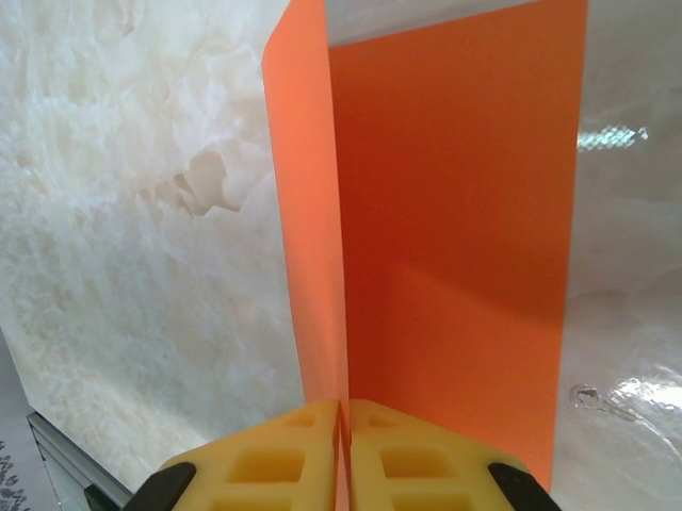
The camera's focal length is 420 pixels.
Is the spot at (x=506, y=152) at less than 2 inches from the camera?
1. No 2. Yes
1. No

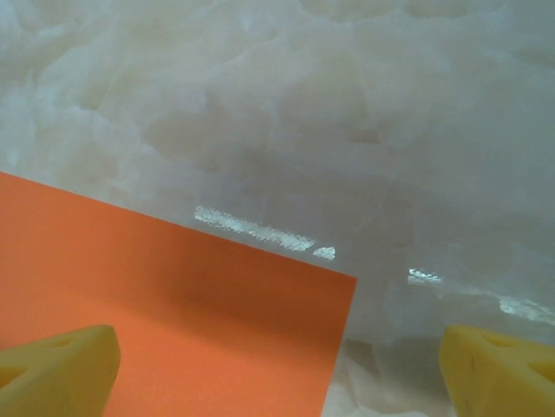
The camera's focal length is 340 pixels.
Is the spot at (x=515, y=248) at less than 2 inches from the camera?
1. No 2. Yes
1. No

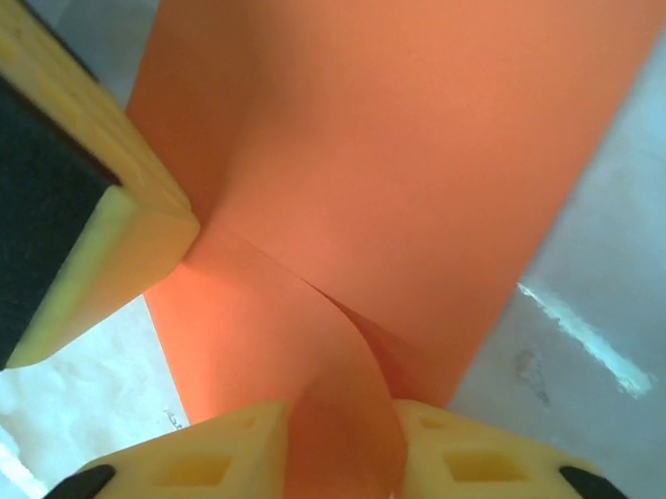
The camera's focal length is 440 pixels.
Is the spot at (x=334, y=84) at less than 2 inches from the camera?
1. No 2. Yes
1. No

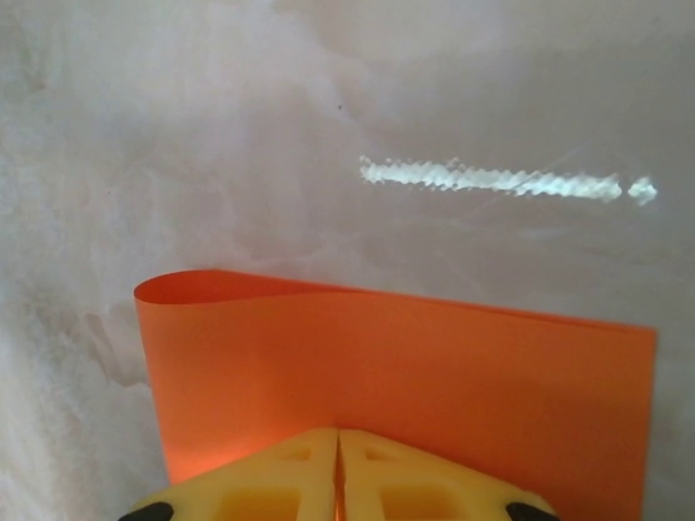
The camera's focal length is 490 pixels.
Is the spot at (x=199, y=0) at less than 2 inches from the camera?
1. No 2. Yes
1. No

